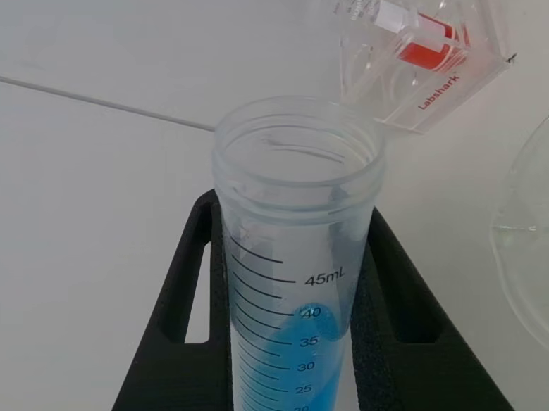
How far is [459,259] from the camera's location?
1.059 feet

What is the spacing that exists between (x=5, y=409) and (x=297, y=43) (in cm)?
41.5

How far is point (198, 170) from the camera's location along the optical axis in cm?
40.0

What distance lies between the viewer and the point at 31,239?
332mm

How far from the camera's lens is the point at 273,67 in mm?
463

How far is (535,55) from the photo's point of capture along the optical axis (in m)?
0.285

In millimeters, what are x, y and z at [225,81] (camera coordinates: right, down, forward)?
(-48, -119, 439)

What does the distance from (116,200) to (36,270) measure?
3.22 inches

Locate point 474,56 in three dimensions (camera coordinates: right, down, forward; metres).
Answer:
(0.127, -0.095, 0.300)

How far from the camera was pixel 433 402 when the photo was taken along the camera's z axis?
67mm

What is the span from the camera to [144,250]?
1.176 feet

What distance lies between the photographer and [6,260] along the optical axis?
1.054 ft

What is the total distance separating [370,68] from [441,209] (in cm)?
11.4

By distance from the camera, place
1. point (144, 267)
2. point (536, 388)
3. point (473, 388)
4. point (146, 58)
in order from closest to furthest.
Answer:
point (473, 388), point (536, 388), point (144, 267), point (146, 58)

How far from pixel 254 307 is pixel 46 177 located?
30.7cm

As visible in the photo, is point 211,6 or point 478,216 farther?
point 211,6

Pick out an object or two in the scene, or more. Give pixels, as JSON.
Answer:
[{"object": "transparent acrylic tube rack", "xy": [418, 48]}]

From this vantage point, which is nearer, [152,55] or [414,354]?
[414,354]
